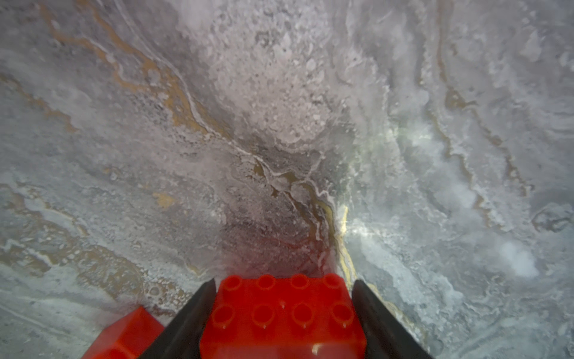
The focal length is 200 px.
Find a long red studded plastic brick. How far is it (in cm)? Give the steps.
Position in the image: (273, 318)
Edge pixels: (210, 316), (356, 316)
Size in pixels = 356 - 210 = 146 px
True size ≈ 5.8 cm
Distance = focal length * true size / size in pixels = 200 * 5.8 / 146 = 7.9 cm
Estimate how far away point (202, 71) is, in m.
0.081
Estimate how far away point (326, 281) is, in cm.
9.3
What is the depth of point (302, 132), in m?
0.089
